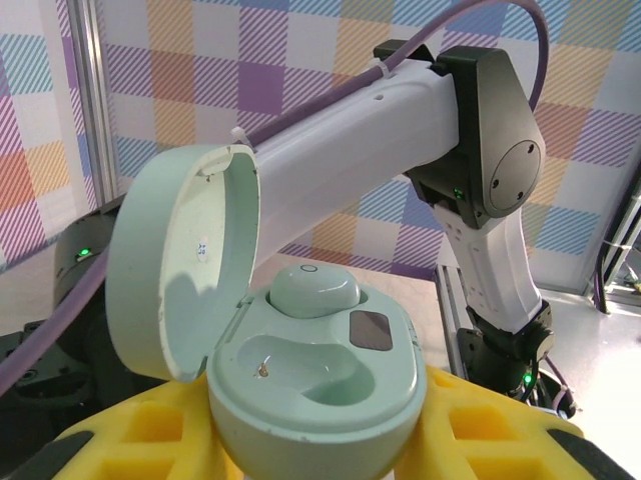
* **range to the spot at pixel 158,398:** 7 cm
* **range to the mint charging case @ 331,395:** 7 cm
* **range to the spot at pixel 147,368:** 7 cm
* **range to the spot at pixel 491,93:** 22 cm
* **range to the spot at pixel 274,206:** 21 cm
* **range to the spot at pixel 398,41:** 27 cm
